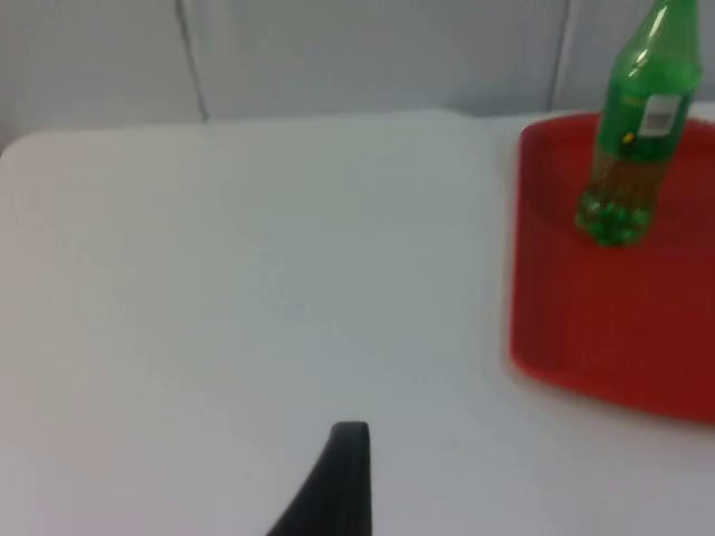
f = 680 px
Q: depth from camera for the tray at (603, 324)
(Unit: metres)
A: Estimated at 0.540m.
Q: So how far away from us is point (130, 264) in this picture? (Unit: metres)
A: 0.600m or so.
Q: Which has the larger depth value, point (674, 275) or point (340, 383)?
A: My answer is point (674, 275).
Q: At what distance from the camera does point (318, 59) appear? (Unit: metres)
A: 0.727m, roughly.
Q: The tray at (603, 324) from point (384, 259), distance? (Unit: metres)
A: Looks like 0.187m.
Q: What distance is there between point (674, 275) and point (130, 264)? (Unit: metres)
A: Approximately 0.464m.
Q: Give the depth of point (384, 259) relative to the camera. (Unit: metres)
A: 0.600m.
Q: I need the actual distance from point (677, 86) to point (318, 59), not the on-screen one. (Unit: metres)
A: The distance is about 0.370m.
